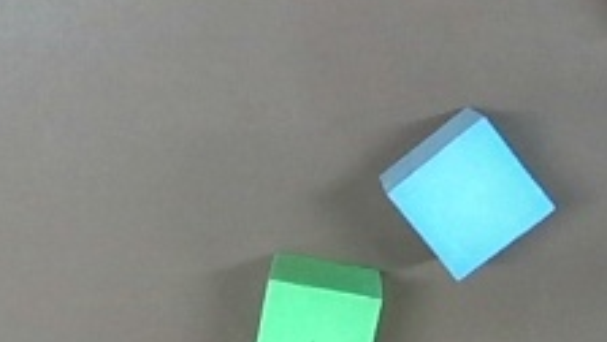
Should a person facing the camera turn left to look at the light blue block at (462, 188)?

Yes

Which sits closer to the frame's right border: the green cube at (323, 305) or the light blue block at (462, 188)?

The light blue block

